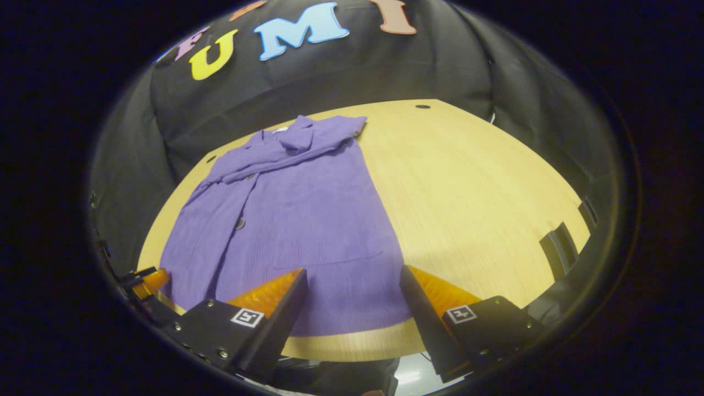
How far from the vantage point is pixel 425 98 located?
22.28 inches

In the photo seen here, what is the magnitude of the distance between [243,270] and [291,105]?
659 mm

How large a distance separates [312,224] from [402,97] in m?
0.670

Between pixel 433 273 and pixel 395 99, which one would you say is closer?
pixel 433 273

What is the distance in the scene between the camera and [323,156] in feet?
1.014

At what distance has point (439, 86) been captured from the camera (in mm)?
509

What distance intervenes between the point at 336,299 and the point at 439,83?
0.834m

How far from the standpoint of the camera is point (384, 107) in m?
0.507

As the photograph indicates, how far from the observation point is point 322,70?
18.02 inches

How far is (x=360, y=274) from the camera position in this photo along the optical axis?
0.495ft

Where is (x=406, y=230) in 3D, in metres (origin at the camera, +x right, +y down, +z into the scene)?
(0.057, 0.034, 0.179)

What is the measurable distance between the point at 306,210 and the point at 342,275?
0.109m

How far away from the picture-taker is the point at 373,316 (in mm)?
120

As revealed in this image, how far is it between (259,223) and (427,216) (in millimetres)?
218

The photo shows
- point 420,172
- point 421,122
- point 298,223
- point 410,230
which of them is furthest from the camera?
point 421,122

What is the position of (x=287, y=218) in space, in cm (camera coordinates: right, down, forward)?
(-8.6, 2.3, 21.8)

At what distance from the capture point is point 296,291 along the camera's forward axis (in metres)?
0.112

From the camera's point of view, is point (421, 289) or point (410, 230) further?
point (410, 230)

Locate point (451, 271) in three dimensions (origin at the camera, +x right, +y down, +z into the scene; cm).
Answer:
(9.3, 7.4, 13.5)

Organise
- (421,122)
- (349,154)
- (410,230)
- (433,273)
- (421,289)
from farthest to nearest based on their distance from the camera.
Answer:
(421,122)
(349,154)
(410,230)
(433,273)
(421,289)

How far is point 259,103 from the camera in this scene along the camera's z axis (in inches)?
20.42

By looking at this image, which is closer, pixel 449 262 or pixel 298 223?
pixel 449 262

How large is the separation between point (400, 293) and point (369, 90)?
706 millimetres
